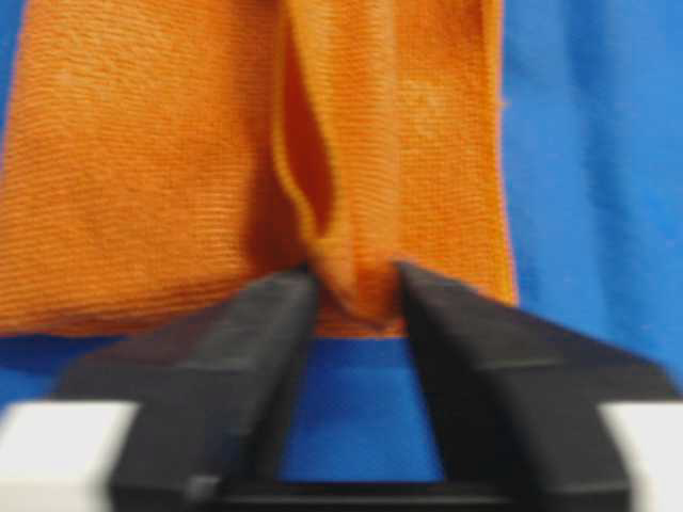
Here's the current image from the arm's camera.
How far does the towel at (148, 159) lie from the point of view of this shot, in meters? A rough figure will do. 0.17m.
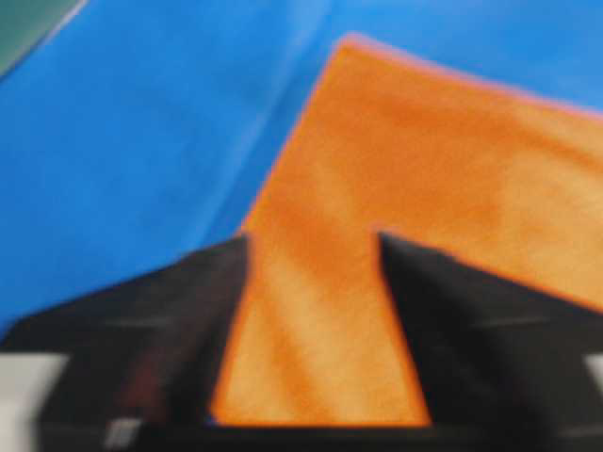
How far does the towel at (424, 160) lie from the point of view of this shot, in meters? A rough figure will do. 0.37m.
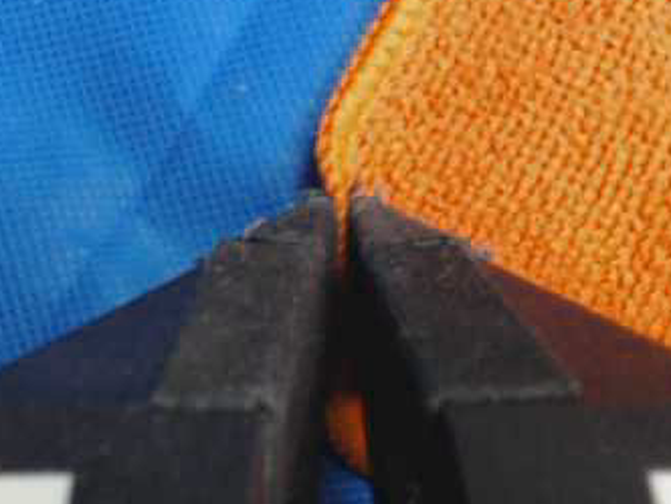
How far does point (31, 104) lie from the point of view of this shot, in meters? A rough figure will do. 0.15m.
